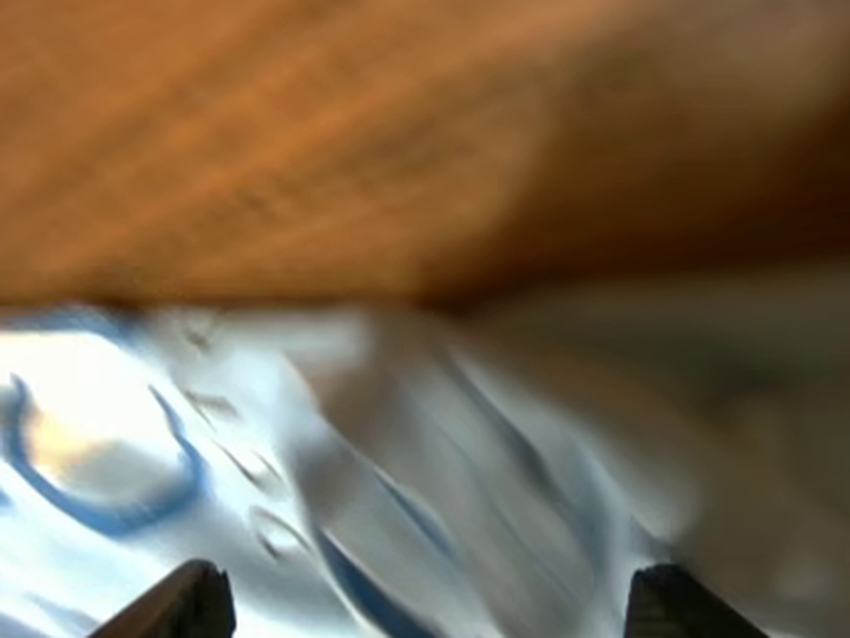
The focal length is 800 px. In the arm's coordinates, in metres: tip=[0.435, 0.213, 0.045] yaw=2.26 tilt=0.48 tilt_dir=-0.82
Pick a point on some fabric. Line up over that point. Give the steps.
Fabric: at (429, 476)
Going straight down, the gripper lands at: (541, 435)
Gap right in the picture ≈ -0.020 m
Gap up in the picture ≈ -0.015 m
Picture right, in the arm's axes = (cos(yaw), sin(yaw)) = (cos(2.26), sin(2.26)) = (-0.636, 0.772)
Picture up, in the arm's axes = (-sin(yaw), cos(yaw)) = (-0.772, -0.636)
Move = gap right × picture right + gap up × picture up = -0.020 × (-0.636, 0.772) + (-0.015) × (-0.772, -0.636) = (0.024, -0.006) m
New position = tip + move = (0.435, 0.213) + (0.024, -0.006) = (0.459, 0.207) m
Distance to move = √(0.024² + (-0.006)²) = 0.025 m
Lined up already (within 0.02 m)? 0.025 ≥ 0.02, so no
